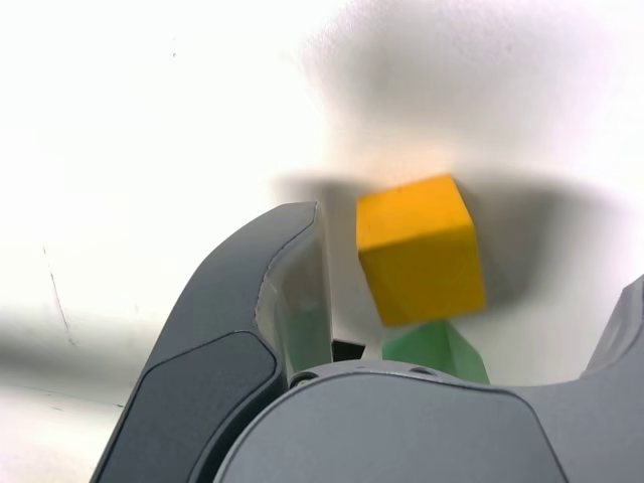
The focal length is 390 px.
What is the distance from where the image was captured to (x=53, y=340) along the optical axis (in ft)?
0.794

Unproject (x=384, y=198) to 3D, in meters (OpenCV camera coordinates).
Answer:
(0.027, -0.018, 0.160)

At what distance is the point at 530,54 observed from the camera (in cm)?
13.4

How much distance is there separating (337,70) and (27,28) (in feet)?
0.377

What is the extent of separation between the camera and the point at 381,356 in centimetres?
22.5

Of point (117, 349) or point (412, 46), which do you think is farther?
point (117, 349)

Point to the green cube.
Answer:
(435, 350)

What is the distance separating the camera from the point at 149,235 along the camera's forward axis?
0.191 meters

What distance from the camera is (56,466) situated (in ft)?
1.107

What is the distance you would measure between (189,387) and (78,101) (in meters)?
0.142

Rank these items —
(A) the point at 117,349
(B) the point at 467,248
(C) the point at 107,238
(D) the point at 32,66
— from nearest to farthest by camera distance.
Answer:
(B) the point at 467,248 < (D) the point at 32,66 < (C) the point at 107,238 < (A) the point at 117,349

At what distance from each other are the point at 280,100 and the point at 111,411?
0.258 meters

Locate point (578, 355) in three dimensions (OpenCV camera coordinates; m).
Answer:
(0.141, 0.062, 0.212)

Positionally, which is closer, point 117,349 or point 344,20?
point 344,20

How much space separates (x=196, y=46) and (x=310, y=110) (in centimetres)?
4.7

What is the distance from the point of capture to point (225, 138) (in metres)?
0.160

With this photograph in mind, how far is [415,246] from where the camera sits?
5.12 inches

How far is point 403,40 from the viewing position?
0.135 m

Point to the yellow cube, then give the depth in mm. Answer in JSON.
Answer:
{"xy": [420, 249], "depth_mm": 130}
